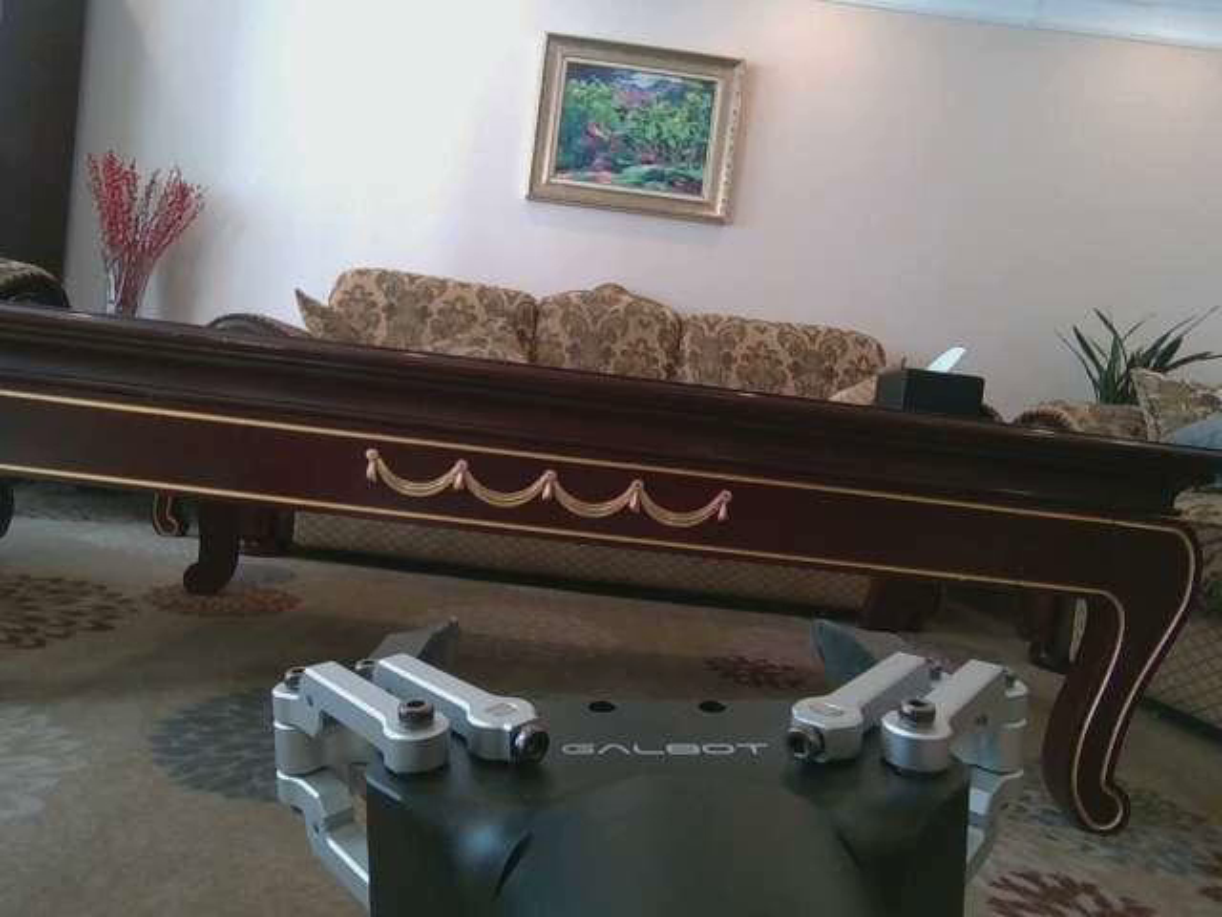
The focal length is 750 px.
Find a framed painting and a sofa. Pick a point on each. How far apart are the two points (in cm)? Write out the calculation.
Framed painting: at (634, 128), depth ~ 298.9 cm
Sofa: at (575, 335), depth ~ 271.9 cm
Offset across the image ~ 91.0 cm
Depth offset = 298.9 - 271.9 = 27.0 cm
Total distance = sqrt(offset across the image**2 + depth offset**2) = sqrt(91.0**2 + 27.0**2) = 94.9 cm
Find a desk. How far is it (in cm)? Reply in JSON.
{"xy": [575, 409], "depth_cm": 91.7}
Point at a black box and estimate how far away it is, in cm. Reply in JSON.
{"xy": [930, 388], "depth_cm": 111.5}
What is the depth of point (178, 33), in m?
2.96
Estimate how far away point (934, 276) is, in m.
3.02
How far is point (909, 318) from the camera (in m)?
3.03
